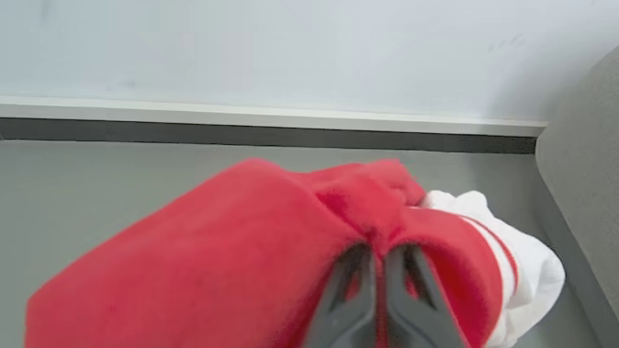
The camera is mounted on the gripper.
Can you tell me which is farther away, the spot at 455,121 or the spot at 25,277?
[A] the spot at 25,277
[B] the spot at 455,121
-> B
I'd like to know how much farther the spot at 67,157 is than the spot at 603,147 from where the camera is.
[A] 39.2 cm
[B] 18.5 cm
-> B
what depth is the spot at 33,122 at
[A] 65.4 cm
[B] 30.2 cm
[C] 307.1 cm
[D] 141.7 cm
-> A
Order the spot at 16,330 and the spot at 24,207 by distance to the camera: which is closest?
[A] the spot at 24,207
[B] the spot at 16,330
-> B
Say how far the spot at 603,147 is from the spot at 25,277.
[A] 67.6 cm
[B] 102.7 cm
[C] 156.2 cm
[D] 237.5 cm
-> A
